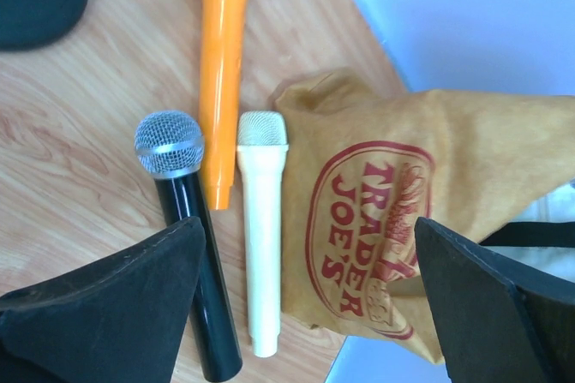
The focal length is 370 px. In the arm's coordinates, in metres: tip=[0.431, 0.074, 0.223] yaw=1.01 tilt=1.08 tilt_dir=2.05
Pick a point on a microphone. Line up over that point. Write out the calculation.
Microphone: pixel (261, 126)
Spot straight below the gripper: (141, 200)
Offset right in the picture ≈ 0.085 m
Offset up in the picture ≈ 0.062 m
Picture right, in the arm's axes = (cos(yaw), sin(yaw)) = (cos(1.01), sin(1.01)) = (0.532, 0.847)
Picture up, in the arm's axes = (-sin(yaw), cos(yaw)) = (-0.847, 0.532)
Move = offset right * picture right + offset up * picture up = 0.085 * (0.532, 0.847) + 0.062 * (-0.847, 0.532) = (-0.007, 0.105) m
Target = tip + move = (0.431, 0.074) + (-0.007, 0.105) = (0.424, 0.179) m
Length of the move = sqrt((-0.007)^2 + 0.105^2) = 0.105 m
Lined up before the move (within 0.02 m)? 0.105 >= 0.02, so no
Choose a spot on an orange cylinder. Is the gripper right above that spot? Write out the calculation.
Orange cylinder: pixel (216, 115)
Spot straight below the gripper: (141, 200)
Offset right in the picture ≈ 0.049 m
Offset up in the picture ≈ 0.070 m
Picture right, in the arm's axes = (cos(yaw), sin(yaw)) = (cos(1.01), sin(1.01)) = (0.532, 0.847)
Picture up, in the arm's axes = (-sin(yaw), cos(yaw)) = (-0.847, 0.532)
Move = offset right * picture right + offset up * picture up = 0.049 * (0.532, 0.847) + 0.070 * (-0.847, 0.532) = (-0.033, 0.079) m
Target = tip + move = (0.431, 0.074) + (-0.033, 0.079) = (0.398, 0.153) m
Length of the move = sqrt((-0.033)^2 + 0.079^2) = 0.086 m
Lined up (within 0.02 m)? 0.086 >= 0.02, so no
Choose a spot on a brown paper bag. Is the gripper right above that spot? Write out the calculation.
Brown paper bag: pixel (443, 155)
Spot straight below the gripper: (141, 200)
Offset right in the picture ≈ 0.187 m
Offset up in the picture ≈ 0.035 m
Picture right, in the arm's axes = (cos(yaw), sin(yaw)) = (cos(1.01), sin(1.01)) = (0.532, 0.847)
Picture up, in the arm's axes = (-sin(yaw), cos(yaw)) = (-0.847, 0.532)
Move = offset right * picture right + offset up * picture up = 0.187 * (0.532, 0.847) + 0.035 * (-0.847, 0.532) = (0.070, 0.177) m
Target = tip + move = (0.431, 0.074) + (0.070, 0.177) = (0.501, 0.251) m
Length of the move = sqrt(0.070^2 + 0.177^2) = 0.190 m
Lined up (within 0.02 m)? 0.190 >= 0.02, so no
